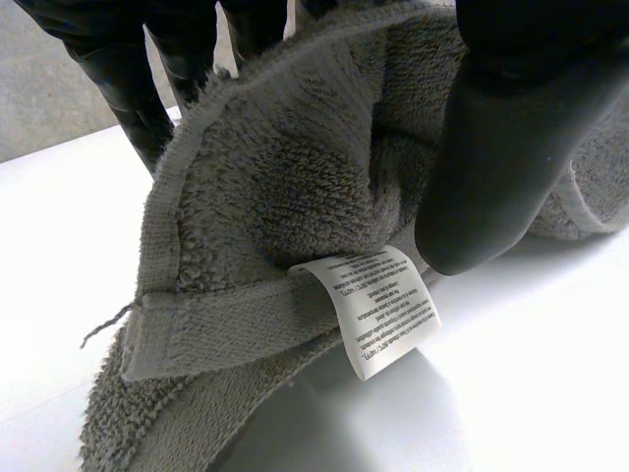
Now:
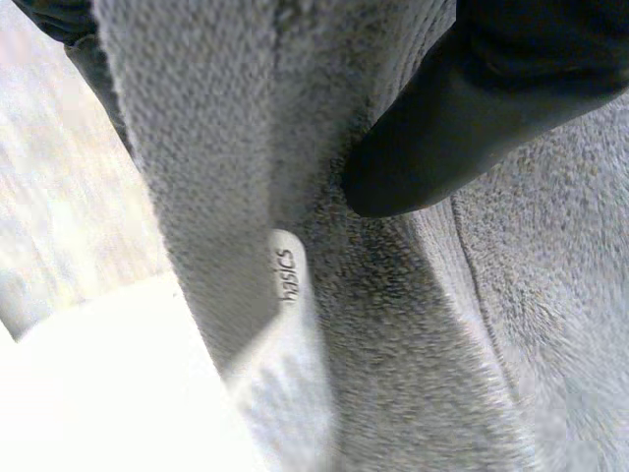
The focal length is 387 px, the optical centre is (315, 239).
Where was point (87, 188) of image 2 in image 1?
out of view
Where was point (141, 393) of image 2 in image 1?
[60, 217]
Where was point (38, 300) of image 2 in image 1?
out of view
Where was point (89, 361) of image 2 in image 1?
[9, 198]
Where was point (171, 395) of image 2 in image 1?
[94, 216]
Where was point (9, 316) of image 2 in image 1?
out of view
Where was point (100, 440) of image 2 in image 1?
[8, 256]
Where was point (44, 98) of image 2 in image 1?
out of view
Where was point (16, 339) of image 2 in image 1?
out of view
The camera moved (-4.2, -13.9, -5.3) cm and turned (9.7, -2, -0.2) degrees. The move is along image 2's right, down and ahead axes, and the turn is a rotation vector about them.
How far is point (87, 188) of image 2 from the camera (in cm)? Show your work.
In image 1: out of view, so can't triangulate
Estimated depth ~ 59.9 cm
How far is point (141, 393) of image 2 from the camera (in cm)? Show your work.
In image 1: (60, 217)
Lens distortion: small
With the camera's turn undone = (60, 217) rotated by (-9.7, 2, 0.2) degrees = (78, 282)
Shift in y = 282 - 393 = -111 px
Pixels from centre = 282 - 239 = 43 px
Depth = (focal length * move down - pixels from centre * move ahead) / shift = (387 * (-13.9) - 43 * (-5.3)) / (-111) = (-5379.3 - (-227.9)) / (-111) = -5151.4 / (-111) = 46.4 cm
